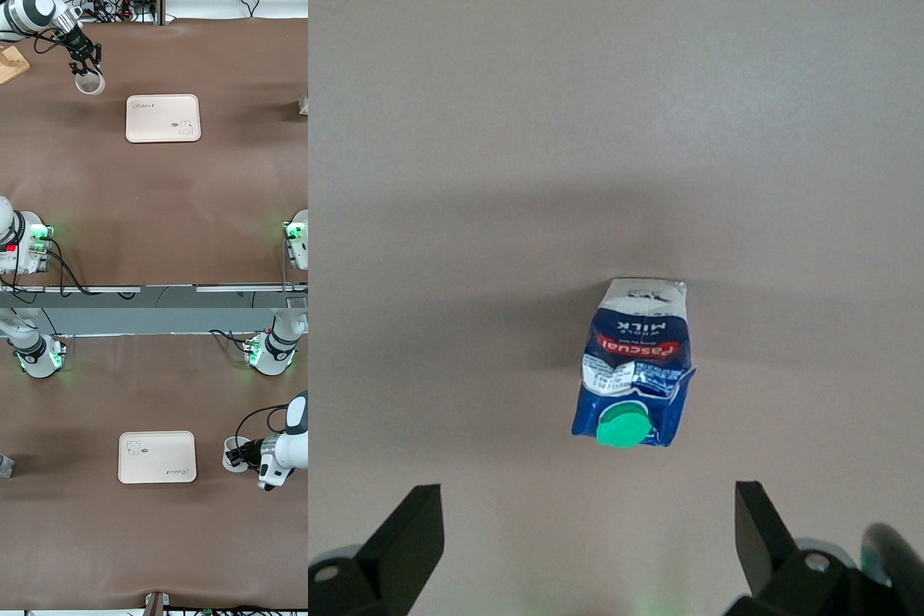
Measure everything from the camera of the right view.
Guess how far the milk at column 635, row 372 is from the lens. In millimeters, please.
304 mm

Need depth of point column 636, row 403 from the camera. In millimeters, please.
313 mm

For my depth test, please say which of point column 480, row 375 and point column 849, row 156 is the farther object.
point column 480, row 375

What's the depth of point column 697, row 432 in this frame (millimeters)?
540 mm

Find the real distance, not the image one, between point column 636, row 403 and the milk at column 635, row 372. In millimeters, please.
23 mm

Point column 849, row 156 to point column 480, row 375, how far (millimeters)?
423 mm

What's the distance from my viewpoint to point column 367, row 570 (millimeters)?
113 mm

